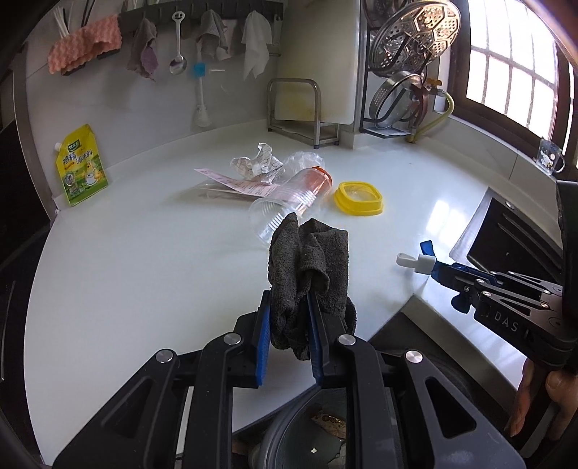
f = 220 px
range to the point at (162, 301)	19.0 centimetres.
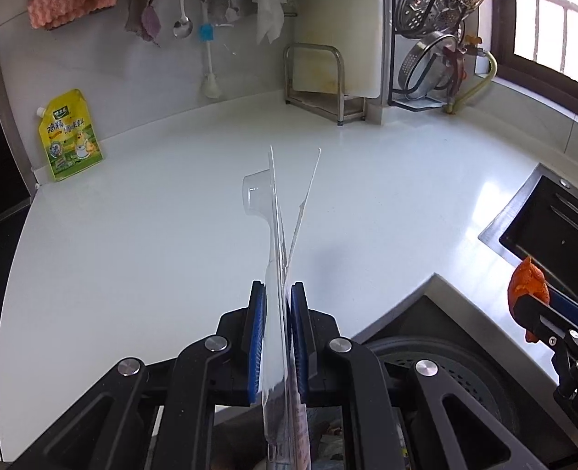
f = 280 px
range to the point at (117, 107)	48.5 centimetres.
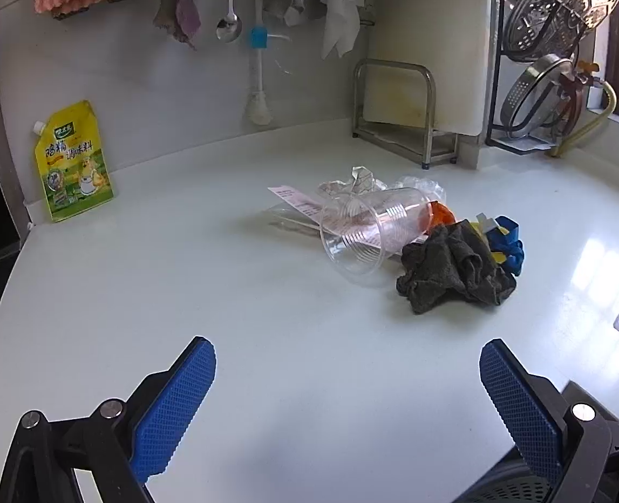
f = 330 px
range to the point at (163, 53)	43.5 centimetres.
